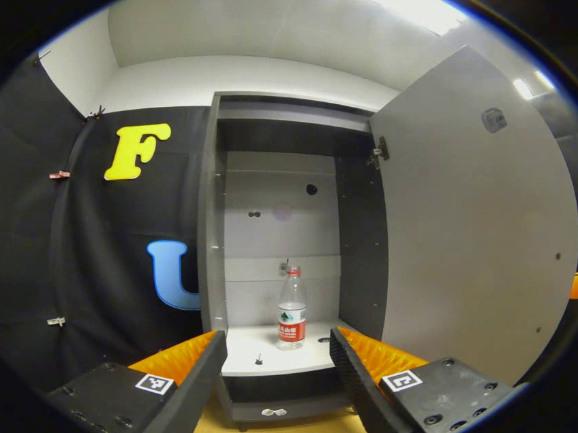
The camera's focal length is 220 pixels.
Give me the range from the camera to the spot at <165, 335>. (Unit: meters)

0.623 m.

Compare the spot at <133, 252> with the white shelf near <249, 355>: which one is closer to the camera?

The white shelf near <249, 355>.

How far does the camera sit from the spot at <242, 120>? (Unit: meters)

0.433 m.

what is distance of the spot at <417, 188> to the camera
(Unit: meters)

0.345 m.

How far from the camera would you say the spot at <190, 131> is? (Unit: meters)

0.843 m.

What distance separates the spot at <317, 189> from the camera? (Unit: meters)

0.710 m.

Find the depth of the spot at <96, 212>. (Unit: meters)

0.627 m.

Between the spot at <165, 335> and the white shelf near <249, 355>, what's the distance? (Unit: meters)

0.492 m.

